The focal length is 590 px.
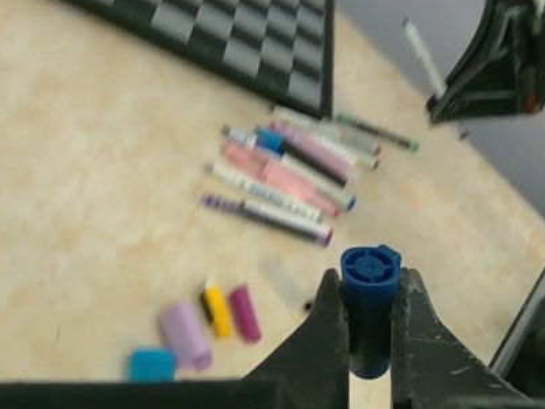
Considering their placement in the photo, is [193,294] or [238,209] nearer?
[193,294]

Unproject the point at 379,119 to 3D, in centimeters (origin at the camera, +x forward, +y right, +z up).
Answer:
(69.9, 12.9, 10.2)

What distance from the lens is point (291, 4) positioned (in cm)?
72.4

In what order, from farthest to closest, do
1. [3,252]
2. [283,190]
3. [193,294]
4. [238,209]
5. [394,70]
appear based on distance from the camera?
1. [394,70]
2. [283,190]
3. [238,209]
4. [193,294]
5. [3,252]

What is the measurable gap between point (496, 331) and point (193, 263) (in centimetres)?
30.9

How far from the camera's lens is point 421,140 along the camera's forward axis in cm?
71.8

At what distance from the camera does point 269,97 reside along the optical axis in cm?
60.0

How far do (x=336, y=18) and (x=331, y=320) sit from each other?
30.00 inches

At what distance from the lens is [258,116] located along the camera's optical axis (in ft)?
1.94

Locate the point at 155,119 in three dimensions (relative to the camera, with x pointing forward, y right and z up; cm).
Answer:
(52.1, -9.6, 7.1)

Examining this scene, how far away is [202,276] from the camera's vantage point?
0.44 m

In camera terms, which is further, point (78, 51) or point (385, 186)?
point (385, 186)

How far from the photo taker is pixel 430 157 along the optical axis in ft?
2.31

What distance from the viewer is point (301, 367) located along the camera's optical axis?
0.282 feet

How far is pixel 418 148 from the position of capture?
0.70m

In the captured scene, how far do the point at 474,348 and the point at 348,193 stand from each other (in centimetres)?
18.7

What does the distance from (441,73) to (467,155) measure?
146 mm

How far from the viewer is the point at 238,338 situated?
0.42 m

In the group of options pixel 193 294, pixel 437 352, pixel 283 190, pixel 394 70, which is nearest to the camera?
pixel 437 352

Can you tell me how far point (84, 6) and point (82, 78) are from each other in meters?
0.08

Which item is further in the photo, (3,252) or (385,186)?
(385,186)

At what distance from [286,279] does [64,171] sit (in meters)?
0.18

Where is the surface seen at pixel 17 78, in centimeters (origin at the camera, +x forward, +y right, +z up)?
(47.9, -18.7, 9.4)
